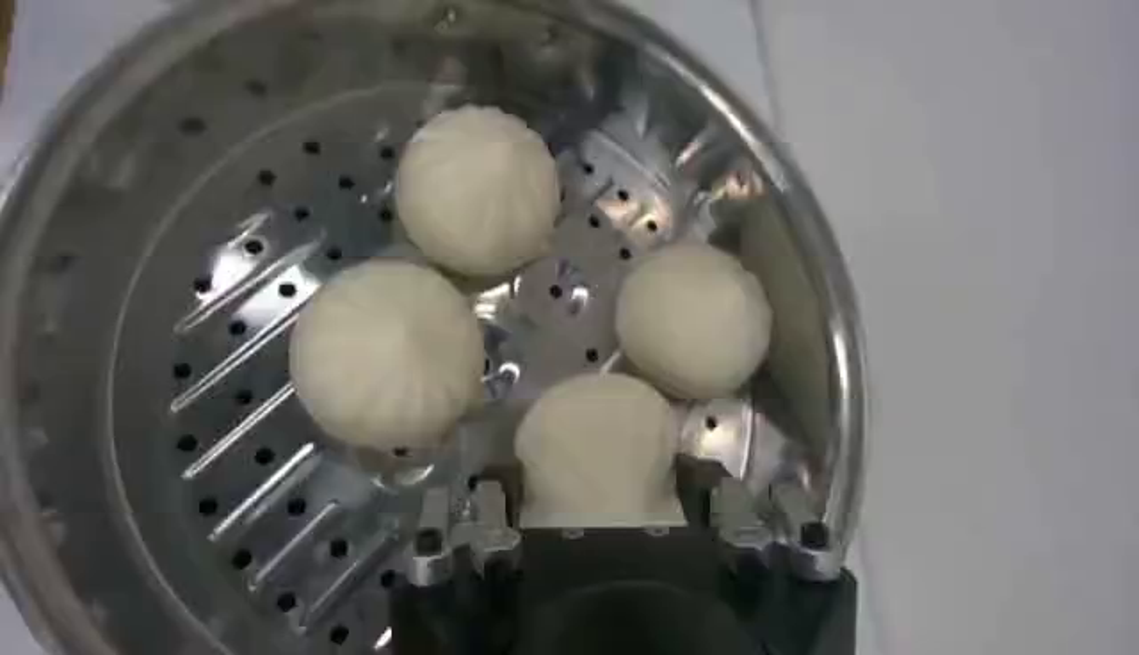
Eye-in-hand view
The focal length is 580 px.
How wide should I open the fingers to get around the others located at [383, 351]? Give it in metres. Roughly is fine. 0.07
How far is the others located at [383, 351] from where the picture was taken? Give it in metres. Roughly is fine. 0.21
